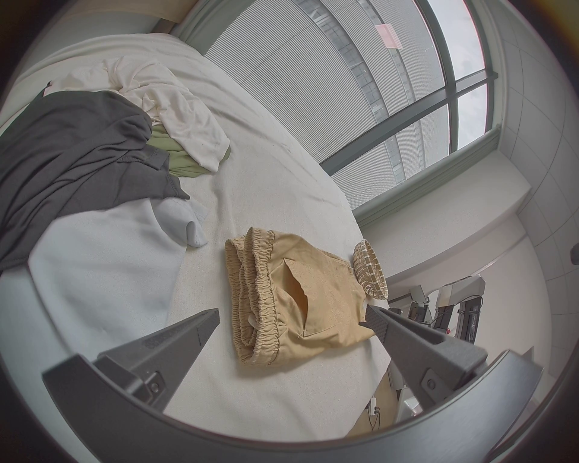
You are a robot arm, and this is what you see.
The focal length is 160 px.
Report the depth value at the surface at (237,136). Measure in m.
0.361 m.
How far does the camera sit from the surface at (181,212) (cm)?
14.3 cm.
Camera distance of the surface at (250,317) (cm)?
16.2 cm.
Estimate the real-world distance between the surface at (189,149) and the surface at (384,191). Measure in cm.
206.9 cm.
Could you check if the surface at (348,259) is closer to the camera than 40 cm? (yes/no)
No.
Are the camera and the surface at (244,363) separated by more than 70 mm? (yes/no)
Yes.
